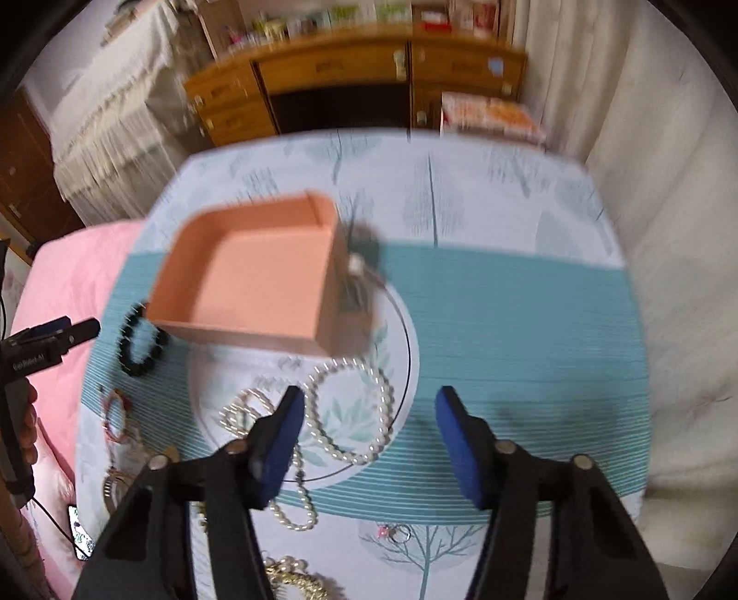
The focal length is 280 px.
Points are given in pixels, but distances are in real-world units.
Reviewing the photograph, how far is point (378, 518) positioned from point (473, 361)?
0.137m

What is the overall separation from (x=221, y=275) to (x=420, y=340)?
0.204 metres

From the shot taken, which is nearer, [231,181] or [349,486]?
[349,486]

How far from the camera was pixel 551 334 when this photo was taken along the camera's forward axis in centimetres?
20.3

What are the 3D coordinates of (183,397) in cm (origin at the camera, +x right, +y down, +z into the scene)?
(-17.3, 7.4, 21.3)

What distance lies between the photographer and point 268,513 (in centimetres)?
17.0

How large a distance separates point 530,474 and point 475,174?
316 mm

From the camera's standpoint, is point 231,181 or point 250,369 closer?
point 250,369

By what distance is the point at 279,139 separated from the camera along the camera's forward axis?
1.164 ft

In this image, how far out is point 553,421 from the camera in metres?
0.176

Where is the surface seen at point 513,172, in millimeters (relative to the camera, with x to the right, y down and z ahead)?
(176, -178, 282)

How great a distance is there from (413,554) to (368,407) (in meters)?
0.122

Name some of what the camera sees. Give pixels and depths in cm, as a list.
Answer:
- pink tray (249, 286): 24.7 cm

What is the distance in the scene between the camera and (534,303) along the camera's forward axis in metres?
0.216

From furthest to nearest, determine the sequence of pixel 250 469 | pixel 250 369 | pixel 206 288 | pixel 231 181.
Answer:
pixel 231 181 > pixel 206 288 > pixel 250 369 > pixel 250 469

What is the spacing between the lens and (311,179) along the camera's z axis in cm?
30.2

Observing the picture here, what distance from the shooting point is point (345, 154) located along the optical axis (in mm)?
316

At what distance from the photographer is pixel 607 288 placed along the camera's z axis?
21.1 cm
